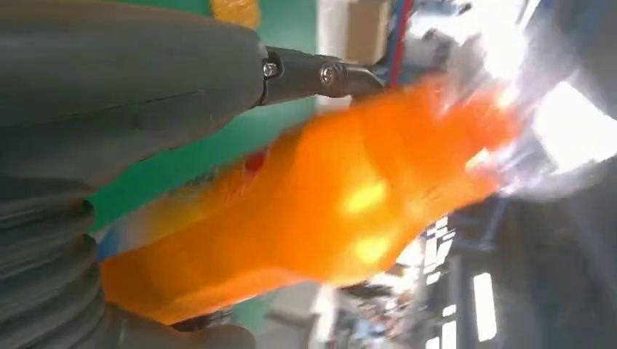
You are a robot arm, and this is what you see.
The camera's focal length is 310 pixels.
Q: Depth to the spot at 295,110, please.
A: 80.1 centimeters
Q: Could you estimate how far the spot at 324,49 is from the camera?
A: 93.8 centimeters
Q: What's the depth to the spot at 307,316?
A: 156.6 centimeters
